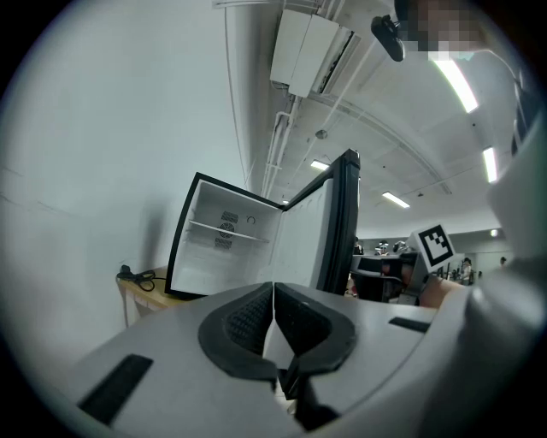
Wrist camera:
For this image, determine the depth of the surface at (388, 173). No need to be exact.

~307 cm.

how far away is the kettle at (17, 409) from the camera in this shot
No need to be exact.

No kettle visible.

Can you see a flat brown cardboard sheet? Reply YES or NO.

NO.

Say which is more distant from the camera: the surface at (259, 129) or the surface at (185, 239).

The surface at (259, 129).

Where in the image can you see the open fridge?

(227, 243)

